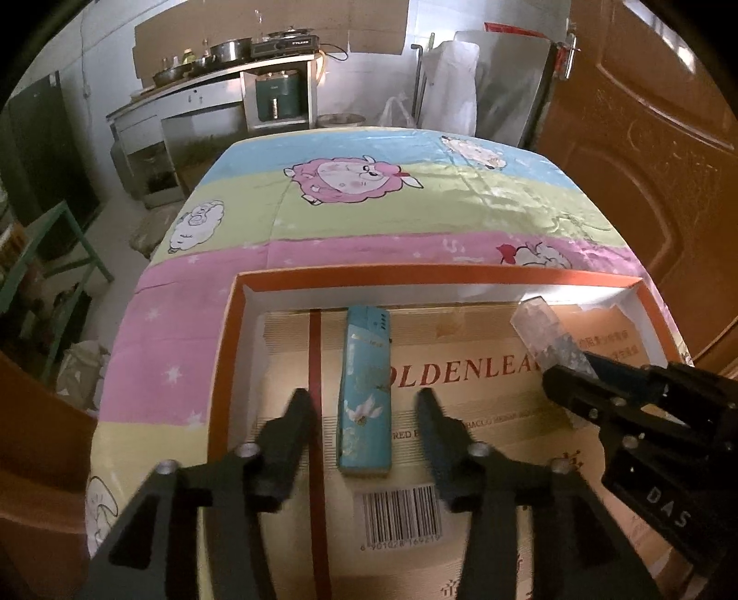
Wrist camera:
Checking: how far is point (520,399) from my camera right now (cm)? 12.6 cm
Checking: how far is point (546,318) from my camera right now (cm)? 13.7 cm
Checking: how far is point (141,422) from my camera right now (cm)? 11.1 cm
